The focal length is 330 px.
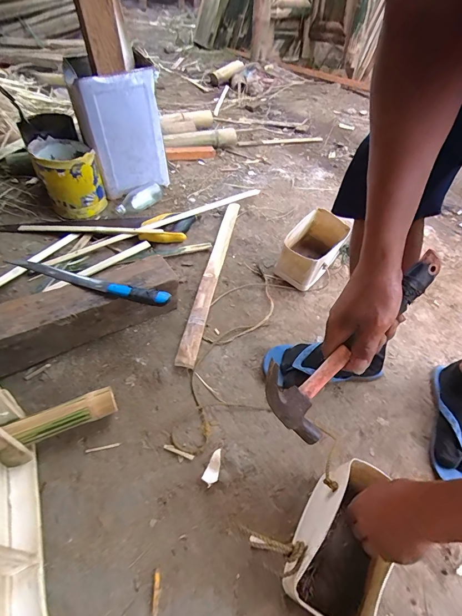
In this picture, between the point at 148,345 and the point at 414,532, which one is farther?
the point at 148,345

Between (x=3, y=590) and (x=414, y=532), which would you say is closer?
(x=414, y=532)

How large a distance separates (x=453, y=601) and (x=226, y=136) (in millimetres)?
1653

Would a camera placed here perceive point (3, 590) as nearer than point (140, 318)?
Yes

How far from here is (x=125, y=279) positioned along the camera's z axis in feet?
2.350

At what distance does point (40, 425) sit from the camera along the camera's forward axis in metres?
0.558

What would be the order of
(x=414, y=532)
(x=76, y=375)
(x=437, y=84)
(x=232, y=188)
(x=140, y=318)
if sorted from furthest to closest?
1. (x=232, y=188)
2. (x=140, y=318)
3. (x=76, y=375)
4. (x=414, y=532)
5. (x=437, y=84)

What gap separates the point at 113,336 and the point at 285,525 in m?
0.503

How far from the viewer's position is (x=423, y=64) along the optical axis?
0.975 feet

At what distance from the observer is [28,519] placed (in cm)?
51.5

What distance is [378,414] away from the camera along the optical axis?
0.682 m

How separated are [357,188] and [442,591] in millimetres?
622

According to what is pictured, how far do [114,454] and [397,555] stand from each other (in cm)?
45.7

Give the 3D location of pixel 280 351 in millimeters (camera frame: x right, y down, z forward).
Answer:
(109, 95, 732)

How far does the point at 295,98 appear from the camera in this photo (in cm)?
207.1

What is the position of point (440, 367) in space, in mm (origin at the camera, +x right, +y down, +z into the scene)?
(485, 137, 766)

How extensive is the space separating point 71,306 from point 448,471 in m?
0.778

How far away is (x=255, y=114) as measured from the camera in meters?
1.856

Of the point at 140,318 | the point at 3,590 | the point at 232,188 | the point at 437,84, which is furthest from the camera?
the point at 232,188

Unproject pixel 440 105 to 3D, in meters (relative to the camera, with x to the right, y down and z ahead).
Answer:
(0.200, -0.193, 0.316)

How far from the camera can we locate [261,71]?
7.902ft

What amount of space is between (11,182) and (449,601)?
5.009 feet

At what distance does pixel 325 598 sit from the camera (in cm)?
47.7
